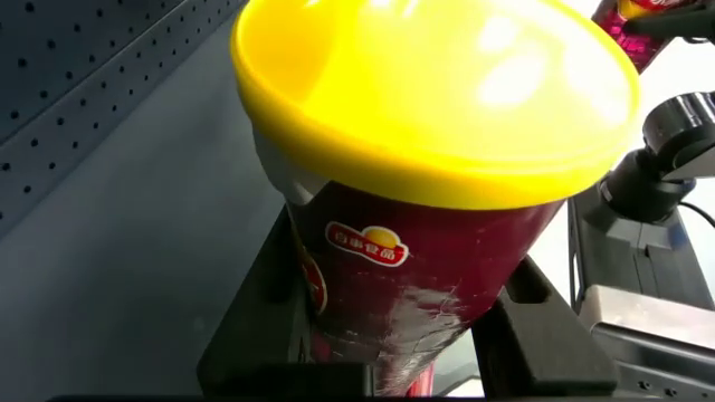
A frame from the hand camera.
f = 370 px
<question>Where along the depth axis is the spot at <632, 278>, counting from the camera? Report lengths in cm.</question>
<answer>44.7</answer>
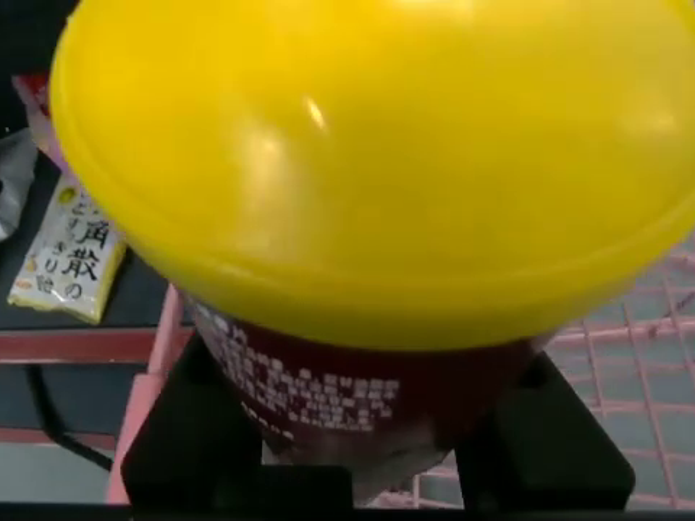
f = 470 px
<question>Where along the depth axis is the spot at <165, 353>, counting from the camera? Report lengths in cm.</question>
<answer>19.2</answer>
